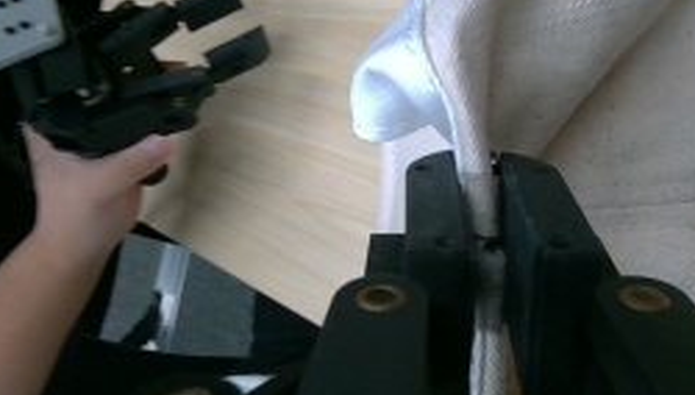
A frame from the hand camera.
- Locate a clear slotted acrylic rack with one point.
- This image doesn't seem to have a clear slotted acrylic rack in it.
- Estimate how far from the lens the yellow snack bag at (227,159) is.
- I don't see a yellow snack bag.
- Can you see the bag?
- yes
